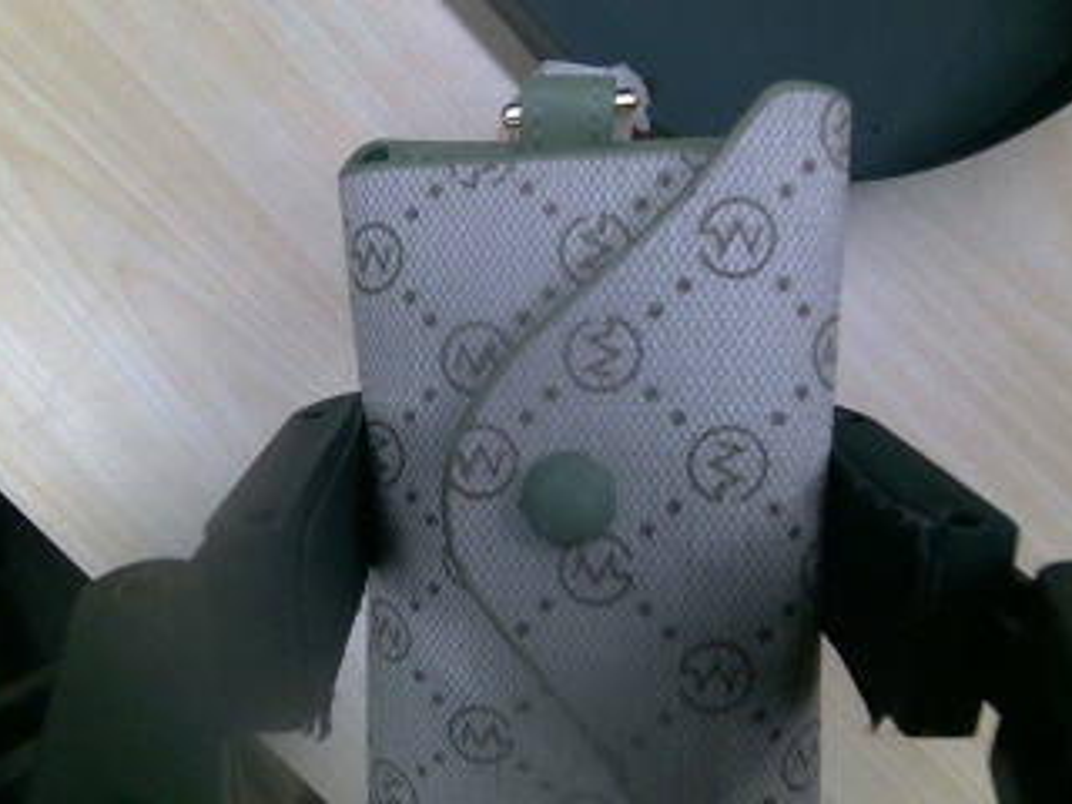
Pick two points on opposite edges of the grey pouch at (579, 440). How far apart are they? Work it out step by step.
Real span ≈ 5.2 cm
Opposite edges: (370, 440), (829, 440)
Span in the image = 829 - 370 = 459 px
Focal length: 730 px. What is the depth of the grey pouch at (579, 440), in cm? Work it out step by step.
Distance = focal length × real span / span in the image = 730 × 5.2 / 459 = 8.3 cm
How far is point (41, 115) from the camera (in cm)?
18.0
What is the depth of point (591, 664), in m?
0.082
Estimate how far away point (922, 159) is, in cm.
16.8
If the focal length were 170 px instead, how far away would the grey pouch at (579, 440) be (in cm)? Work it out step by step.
Distance = focal length × real span / span in the image = 170 × 5.2 / 459 = 1.9 cm
